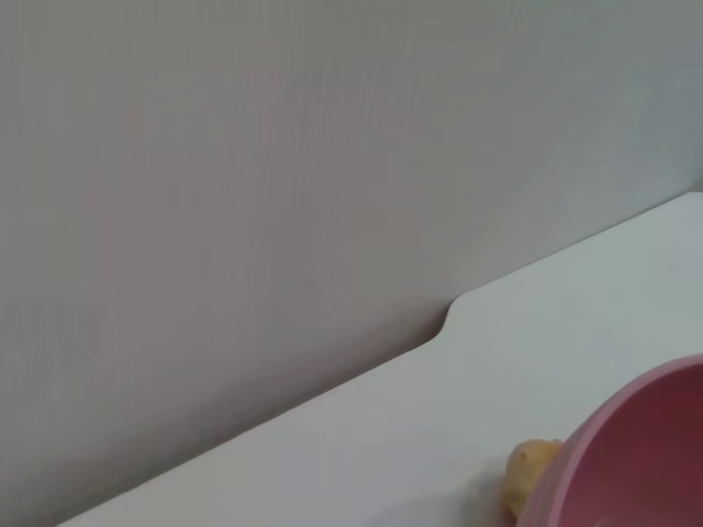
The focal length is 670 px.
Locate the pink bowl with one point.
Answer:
[649,440]

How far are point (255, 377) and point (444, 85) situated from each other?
0.652 feet

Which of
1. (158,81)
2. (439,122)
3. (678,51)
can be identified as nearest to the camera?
(158,81)

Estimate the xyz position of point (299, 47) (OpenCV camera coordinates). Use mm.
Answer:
(-19, -93, 286)

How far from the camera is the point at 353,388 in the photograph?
0.419 m

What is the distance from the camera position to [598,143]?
512 mm

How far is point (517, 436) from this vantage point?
0.401m

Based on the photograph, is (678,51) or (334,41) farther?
(678,51)

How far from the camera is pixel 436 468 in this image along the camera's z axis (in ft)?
1.231

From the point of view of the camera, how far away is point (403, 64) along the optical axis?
0.331 meters

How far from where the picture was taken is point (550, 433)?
407 mm

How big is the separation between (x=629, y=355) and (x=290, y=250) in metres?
0.269

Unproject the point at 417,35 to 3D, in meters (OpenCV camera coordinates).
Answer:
(0.036, -0.112, 0.326)

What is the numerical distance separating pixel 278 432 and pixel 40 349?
0.145 meters

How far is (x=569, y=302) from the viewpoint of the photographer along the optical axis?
1.702 feet

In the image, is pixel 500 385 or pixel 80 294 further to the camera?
pixel 500 385

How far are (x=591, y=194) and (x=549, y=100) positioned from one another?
0.484ft

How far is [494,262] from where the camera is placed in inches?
20.24
